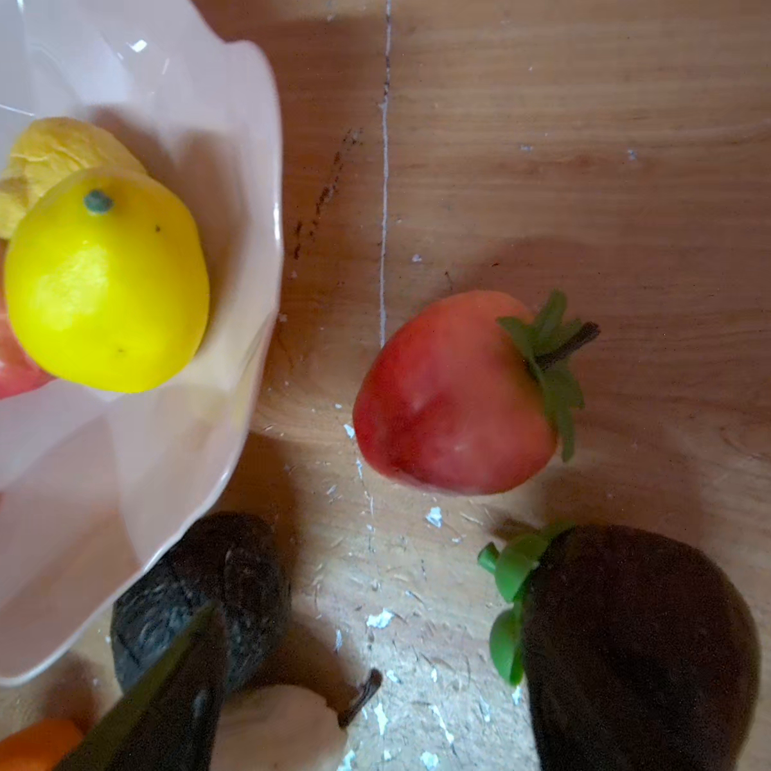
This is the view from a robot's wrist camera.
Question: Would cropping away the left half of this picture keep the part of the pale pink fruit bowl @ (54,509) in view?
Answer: No

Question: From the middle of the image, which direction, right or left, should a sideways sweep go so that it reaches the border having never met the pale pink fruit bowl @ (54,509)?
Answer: Right

